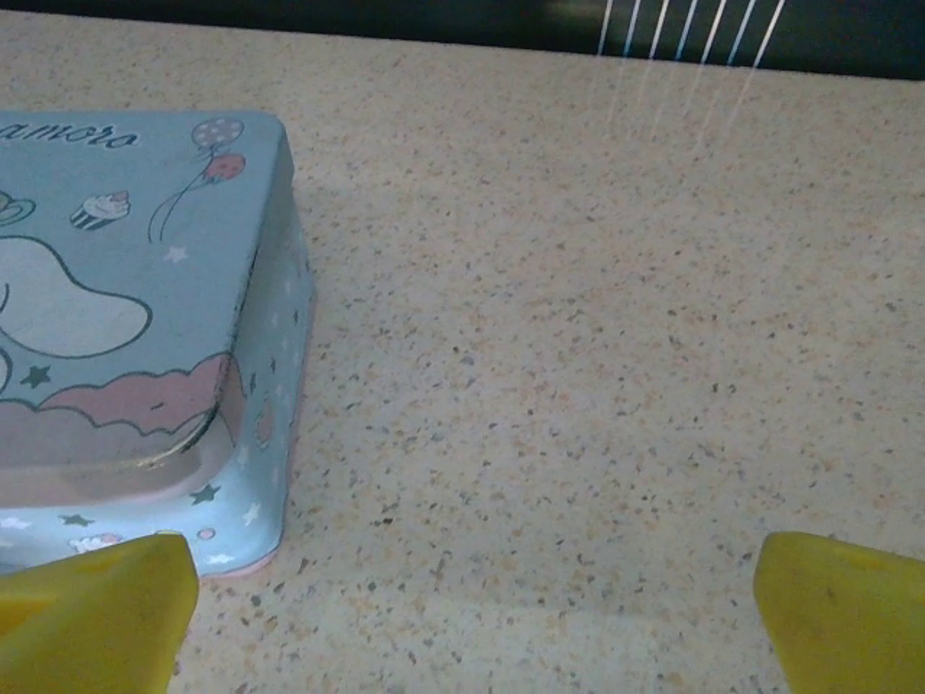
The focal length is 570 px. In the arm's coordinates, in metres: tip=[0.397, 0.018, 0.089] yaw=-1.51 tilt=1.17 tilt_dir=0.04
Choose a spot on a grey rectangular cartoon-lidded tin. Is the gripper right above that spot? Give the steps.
Grey rectangular cartoon-lidded tin: pixel (159, 289)
Going straight down, the gripper lands at: (458, 669)
Error right in the picture ≈ -0.074 m
Error up in the picture ≈ 0.064 m
Picture right, in the arm's axes = (cos(yaw), sin(yaw)) = (cos(-1.51), sin(-1.51)) = (0.061, -0.998)
Picture up, in the arm's axes = (-sin(yaw), cos(yaw)) = (0.998, 0.061)
Move = error right · picture right + error up · picture up = -0.074 · (0.061, -0.998) + 0.064 · (0.998, 0.061) = (0.059, 0.078) m
Target = tip + move = (0.397, 0.018) + (0.059, 0.078) = (0.456, 0.096) m
Distance to move = √(0.059² + 0.078²) = 0.098 m
Lined up (within 0.02 m)? 0.098 ≥ 0.02, so no
